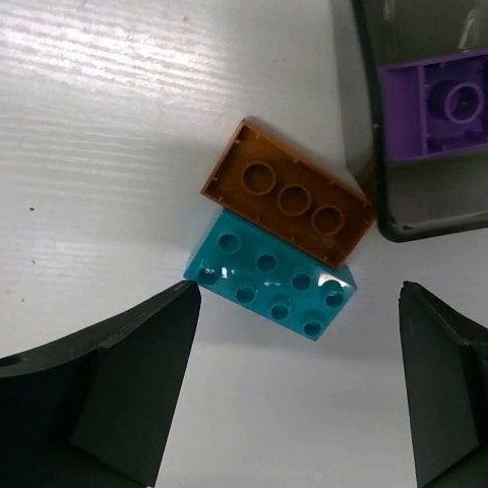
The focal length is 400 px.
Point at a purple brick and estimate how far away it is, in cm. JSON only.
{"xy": [466, 101], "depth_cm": 13.5}
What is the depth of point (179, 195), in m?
0.160
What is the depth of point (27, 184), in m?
0.152
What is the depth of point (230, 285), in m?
0.156
